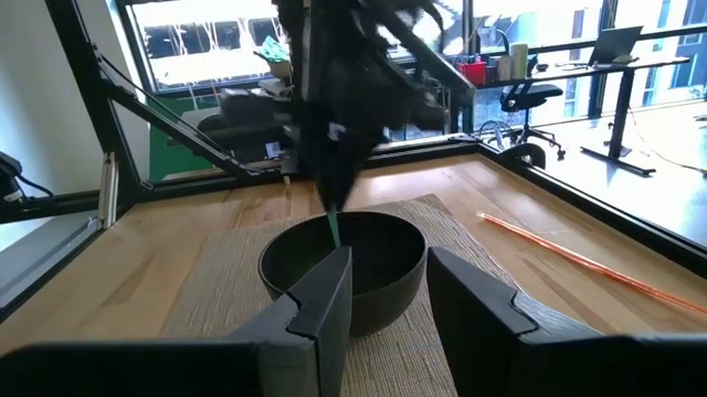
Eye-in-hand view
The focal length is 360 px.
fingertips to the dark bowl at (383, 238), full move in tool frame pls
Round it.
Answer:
right by 1 inch / down by 4 inches / forward by 9 inches
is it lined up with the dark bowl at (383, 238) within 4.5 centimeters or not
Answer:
no
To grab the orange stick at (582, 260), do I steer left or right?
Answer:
right
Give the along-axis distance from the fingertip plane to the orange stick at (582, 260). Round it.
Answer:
10 inches
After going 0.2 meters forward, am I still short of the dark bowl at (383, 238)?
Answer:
yes
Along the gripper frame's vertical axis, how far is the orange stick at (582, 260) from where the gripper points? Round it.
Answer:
down by 6 inches
